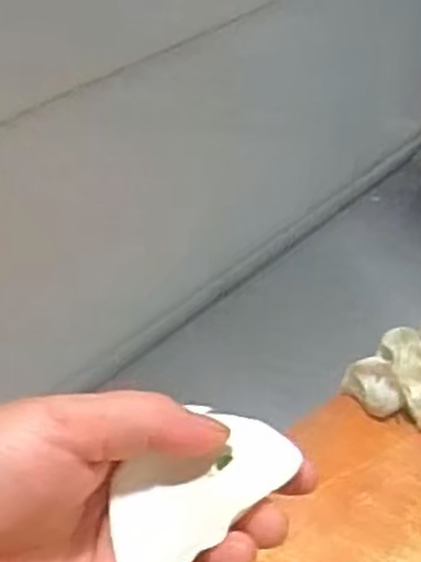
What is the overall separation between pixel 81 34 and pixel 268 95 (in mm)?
191

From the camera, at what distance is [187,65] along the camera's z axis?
555 millimetres

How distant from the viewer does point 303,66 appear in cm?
66.2

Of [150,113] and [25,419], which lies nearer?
[25,419]

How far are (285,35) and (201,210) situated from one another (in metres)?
0.134

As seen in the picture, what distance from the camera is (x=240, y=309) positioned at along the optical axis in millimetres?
681

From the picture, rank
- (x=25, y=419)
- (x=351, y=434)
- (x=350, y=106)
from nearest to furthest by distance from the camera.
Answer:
(x=25, y=419) → (x=351, y=434) → (x=350, y=106)

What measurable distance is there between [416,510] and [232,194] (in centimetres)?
28.0

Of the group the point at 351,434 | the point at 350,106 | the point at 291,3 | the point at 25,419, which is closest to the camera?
the point at 25,419

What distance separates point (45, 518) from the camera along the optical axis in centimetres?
26.5

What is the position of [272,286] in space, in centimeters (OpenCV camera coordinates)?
(5.1, 0.5, 70.4)

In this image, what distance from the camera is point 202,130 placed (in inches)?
23.81

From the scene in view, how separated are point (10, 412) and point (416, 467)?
1.100 feet

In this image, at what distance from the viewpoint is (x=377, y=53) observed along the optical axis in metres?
0.742

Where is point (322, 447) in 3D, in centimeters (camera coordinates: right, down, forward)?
(7.3, 10.9, 54.4)

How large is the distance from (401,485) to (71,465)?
0.314 metres

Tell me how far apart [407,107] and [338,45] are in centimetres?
14.8

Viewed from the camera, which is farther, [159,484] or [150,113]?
[150,113]

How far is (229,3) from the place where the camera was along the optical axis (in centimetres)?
55.5

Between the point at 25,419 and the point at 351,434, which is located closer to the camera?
the point at 25,419

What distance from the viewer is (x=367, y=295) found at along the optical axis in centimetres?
70.1

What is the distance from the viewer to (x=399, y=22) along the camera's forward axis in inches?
29.30

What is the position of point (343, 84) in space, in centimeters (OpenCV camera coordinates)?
(11.1, -16.0, 72.3)
